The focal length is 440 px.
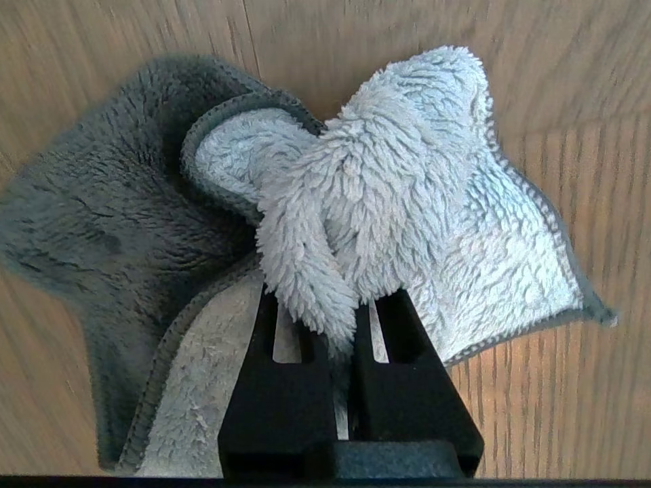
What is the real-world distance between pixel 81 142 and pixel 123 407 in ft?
0.30

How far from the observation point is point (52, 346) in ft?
0.50

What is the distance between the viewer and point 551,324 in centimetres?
14.8

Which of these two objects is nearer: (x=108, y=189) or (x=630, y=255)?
(x=108, y=189)

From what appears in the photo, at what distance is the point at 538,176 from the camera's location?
0.459 feet

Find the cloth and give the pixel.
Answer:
[395,204]

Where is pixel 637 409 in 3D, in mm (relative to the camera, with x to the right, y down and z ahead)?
(120, 64, 180)

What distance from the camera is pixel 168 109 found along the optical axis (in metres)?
0.12

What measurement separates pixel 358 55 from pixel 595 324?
125 millimetres

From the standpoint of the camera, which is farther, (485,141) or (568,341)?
(568,341)

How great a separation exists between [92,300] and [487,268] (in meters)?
0.12

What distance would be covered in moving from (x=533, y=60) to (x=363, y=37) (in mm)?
47

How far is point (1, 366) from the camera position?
15.3 cm

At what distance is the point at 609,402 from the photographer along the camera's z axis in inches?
7.04

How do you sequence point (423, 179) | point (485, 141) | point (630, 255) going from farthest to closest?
point (630, 255) > point (485, 141) > point (423, 179)

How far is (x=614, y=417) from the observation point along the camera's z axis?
0.595 feet

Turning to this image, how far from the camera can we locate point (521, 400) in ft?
0.58

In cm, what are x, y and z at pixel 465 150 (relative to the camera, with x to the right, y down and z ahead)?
(3.5, -2.4, 11.6)
